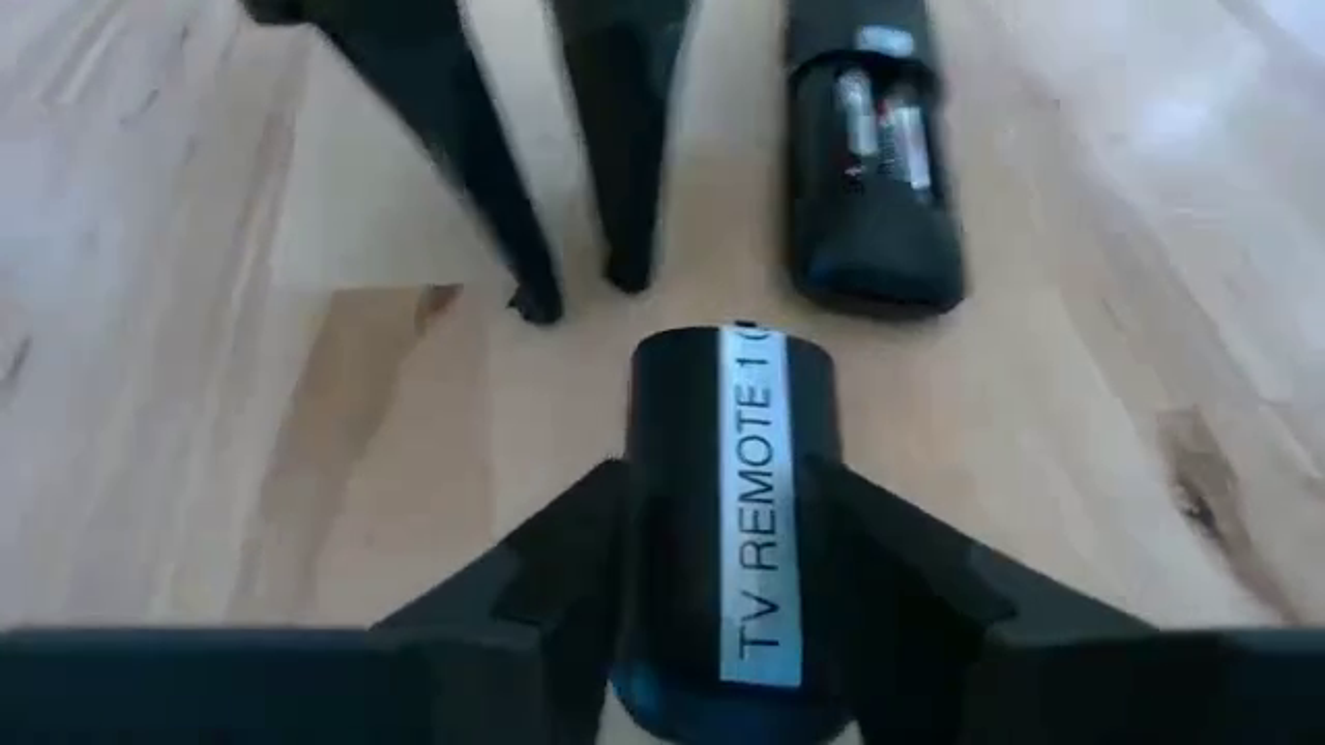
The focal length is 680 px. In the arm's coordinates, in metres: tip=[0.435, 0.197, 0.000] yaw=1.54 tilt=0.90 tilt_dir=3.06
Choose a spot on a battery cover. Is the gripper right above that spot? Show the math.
Battery cover: pixel (740, 508)
Spot straight below the gripper: (721, 487)
Error right in the picture ≈ 0.000 m
Error up in the picture ≈ -0.007 m
Picture right, in the arm's axes = (cos(yaw), sin(yaw)) = (cos(1.54), sin(1.54)) = (0.031, 1.000)
Picture up, in the arm's axes = (-sin(yaw), cos(yaw)) = (-1.000, 0.031)
Move = error right × picture right + error up × picture up = 0.000 × (0.031, 1.000) + (-0.007) × (-1.000, 0.031) = (0.007, 0.000) m
Goal = tip + move = (0.435, 0.197) + (0.007, 0.000) = (0.442, 0.197) m
Length of the move = √(0.007² + 0.000²) = 0.007 m
Lined up (within 0.02 m)? 0.007 < 0.02, so yes
